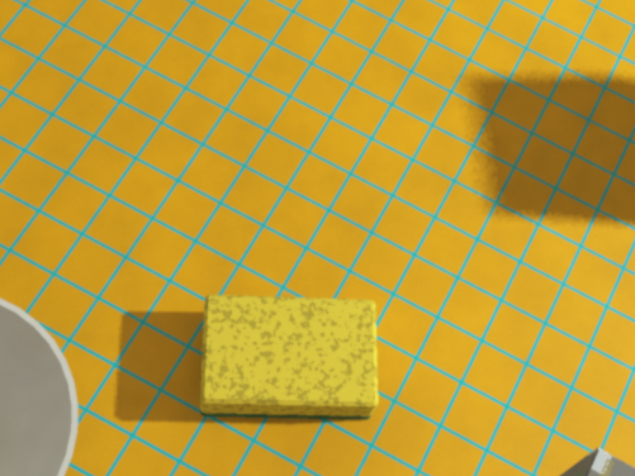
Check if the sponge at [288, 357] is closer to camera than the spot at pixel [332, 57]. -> Yes.
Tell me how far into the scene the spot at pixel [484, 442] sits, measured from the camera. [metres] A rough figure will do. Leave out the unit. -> 0.61
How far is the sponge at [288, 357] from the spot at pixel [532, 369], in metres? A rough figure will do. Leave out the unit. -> 0.14
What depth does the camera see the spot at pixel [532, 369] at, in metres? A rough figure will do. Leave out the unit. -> 0.63
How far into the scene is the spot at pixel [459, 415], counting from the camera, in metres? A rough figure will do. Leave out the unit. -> 0.61
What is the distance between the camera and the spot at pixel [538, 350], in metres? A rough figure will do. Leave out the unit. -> 0.64
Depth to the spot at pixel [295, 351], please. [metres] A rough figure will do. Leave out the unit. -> 0.59
